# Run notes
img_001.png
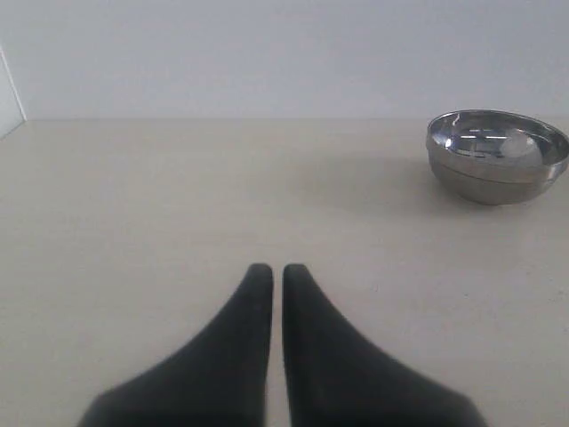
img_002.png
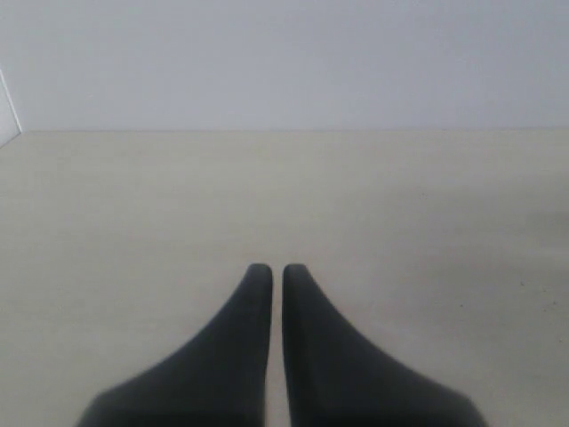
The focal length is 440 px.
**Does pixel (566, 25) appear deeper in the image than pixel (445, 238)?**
yes

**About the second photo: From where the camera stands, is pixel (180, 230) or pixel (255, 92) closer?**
pixel (180, 230)

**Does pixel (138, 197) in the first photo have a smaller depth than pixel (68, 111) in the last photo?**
yes

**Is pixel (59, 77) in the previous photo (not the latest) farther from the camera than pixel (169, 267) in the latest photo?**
yes

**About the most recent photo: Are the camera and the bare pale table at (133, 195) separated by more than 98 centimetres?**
no

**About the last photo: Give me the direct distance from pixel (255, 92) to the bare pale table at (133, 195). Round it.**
roughly 24 centimetres

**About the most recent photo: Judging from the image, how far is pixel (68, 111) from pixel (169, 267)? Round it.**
roughly 40 centimetres

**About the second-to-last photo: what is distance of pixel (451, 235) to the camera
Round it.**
roughly 43 centimetres

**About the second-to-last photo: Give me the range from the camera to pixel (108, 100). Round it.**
roughly 67 centimetres

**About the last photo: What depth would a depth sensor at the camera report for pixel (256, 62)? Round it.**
roughly 63 centimetres

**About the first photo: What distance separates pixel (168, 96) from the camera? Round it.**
roughly 67 centimetres

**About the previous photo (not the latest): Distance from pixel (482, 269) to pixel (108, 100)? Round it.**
roughly 57 centimetres

